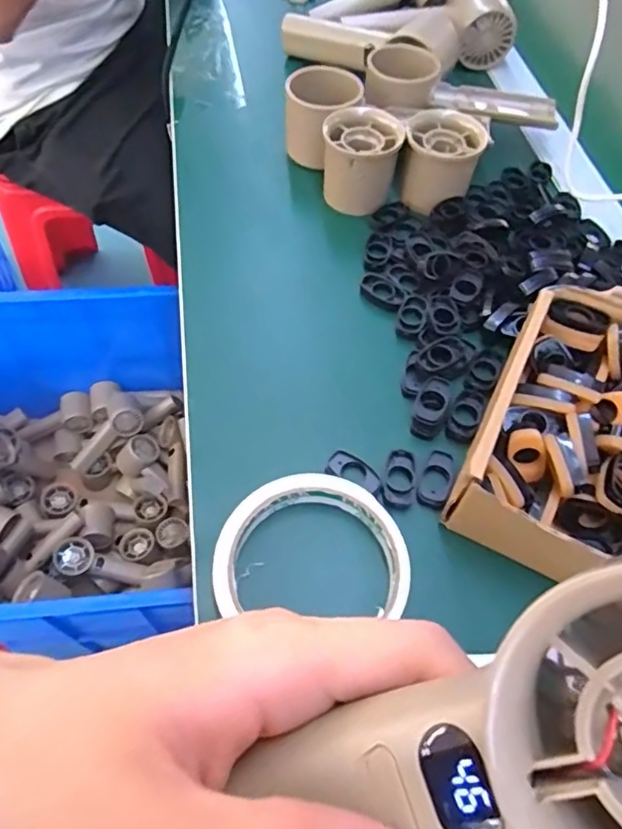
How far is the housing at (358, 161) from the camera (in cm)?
42.9
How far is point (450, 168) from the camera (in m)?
0.400
